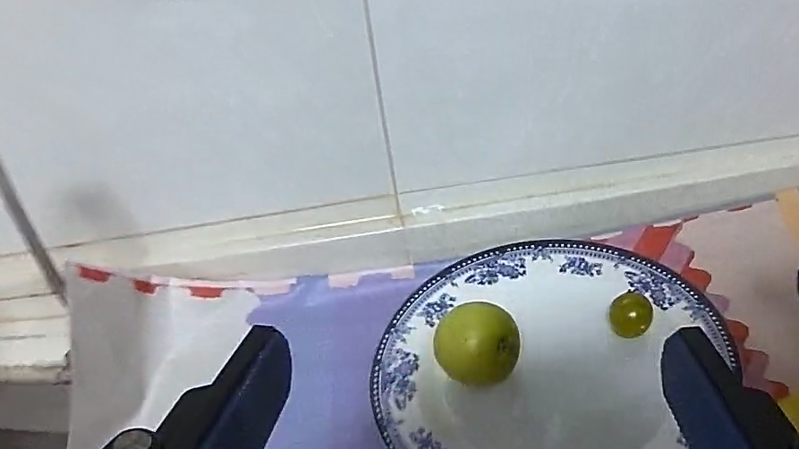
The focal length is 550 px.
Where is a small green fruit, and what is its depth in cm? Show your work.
Location: (474, 339)
Edges: (433, 343), (520, 343)
Size in the image = 520 - 433 = 87 px
Actual size ≈ 4.9 cm
Distance = focal length · actual size / size in the image = 550 · 4.9 / 87 = 31.0 cm
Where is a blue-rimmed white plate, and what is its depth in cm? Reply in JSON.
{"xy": [573, 444], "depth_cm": 27.0}
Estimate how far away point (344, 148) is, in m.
0.357
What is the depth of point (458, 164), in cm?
37.8
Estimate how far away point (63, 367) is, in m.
0.332
